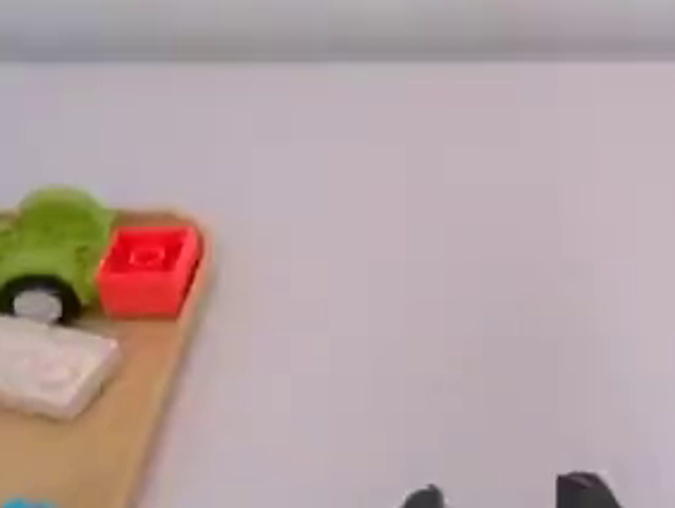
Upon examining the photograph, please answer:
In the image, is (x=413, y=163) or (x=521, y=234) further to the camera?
(x=413, y=163)

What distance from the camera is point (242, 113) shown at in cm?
51.7

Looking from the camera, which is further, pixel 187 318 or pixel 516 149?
pixel 516 149

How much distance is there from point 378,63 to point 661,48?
179 mm

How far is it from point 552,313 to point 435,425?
2.87 inches

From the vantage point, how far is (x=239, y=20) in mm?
580

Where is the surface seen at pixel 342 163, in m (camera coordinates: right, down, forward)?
(0.003, -0.046, 0.469)

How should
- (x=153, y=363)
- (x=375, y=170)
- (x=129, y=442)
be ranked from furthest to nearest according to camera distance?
(x=375, y=170) > (x=153, y=363) > (x=129, y=442)

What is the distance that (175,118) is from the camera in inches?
20.39

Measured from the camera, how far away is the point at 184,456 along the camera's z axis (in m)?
0.34

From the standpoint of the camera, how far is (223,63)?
22.16 inches

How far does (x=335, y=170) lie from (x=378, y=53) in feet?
0.48

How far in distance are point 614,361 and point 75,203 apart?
0.23m

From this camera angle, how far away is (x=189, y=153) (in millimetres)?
488

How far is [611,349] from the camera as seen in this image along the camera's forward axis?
35.1 centimetres

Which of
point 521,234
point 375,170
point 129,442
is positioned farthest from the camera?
point 375,170

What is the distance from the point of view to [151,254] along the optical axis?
0.39 m

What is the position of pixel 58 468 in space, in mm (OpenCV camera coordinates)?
(-91, 71, 335)

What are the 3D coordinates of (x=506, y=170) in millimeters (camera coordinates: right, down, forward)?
(83, -41, 450)

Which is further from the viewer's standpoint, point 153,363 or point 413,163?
point 413,163

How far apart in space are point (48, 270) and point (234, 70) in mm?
216

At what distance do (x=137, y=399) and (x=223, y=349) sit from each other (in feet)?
0.12

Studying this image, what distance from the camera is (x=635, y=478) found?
12.00 inches
